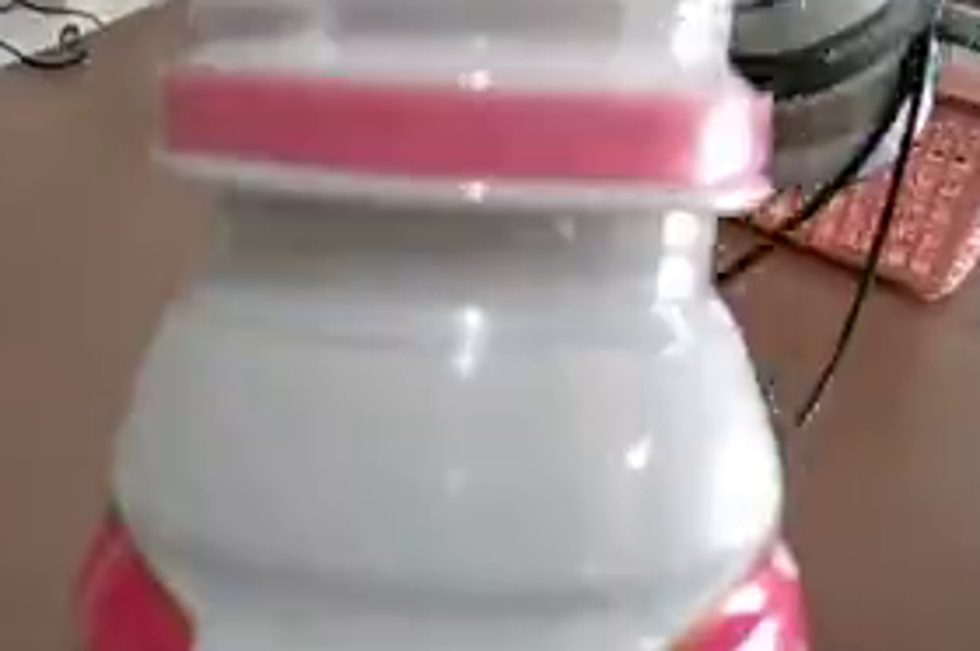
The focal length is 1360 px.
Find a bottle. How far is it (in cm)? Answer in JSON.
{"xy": [453, 645], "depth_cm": 7.6}
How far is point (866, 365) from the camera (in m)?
0.95
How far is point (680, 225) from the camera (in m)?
0.08
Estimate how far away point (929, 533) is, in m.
0.71
